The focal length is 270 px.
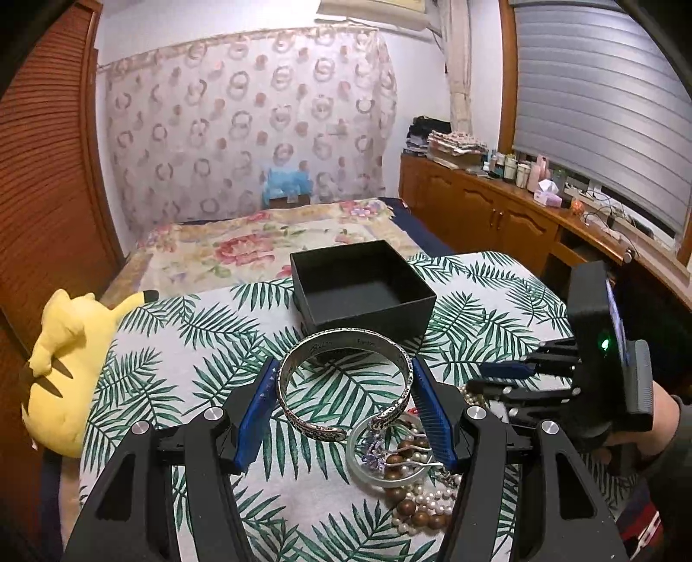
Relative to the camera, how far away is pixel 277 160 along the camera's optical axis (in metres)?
1.820

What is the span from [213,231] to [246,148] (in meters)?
0.908

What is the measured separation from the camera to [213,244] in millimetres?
1105

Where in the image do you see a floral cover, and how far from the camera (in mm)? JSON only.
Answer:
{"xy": [260, 246], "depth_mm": 1085}

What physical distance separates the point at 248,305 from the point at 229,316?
30 millimetres

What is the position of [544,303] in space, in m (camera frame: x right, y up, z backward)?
(0.321, -0.014, -0.342)

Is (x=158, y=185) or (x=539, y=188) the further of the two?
(x=158, y=185)

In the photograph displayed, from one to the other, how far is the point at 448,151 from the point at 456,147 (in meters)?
0.087

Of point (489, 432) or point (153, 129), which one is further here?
point (153, 129)

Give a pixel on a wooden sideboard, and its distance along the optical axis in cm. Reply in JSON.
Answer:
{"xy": [498, 215], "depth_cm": 128.4}

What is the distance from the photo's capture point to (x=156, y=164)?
1449mm

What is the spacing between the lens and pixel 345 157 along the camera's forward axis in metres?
1.927

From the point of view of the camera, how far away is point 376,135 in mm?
1876

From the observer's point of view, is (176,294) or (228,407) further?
(176,294)

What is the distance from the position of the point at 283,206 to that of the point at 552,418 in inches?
73.11

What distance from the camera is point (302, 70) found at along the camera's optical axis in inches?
56.32

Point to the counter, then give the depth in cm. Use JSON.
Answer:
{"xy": [195, 346], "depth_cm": 27.0}

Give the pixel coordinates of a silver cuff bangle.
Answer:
(342, 381)

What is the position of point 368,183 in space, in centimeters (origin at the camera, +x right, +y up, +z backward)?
(19.1, 92.7, -209.1)

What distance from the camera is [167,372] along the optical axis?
0.777 feet

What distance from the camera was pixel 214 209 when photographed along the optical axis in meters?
1.837

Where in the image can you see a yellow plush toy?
[65,372]

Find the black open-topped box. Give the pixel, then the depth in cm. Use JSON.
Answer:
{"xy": [361, 287], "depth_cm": 36.1}
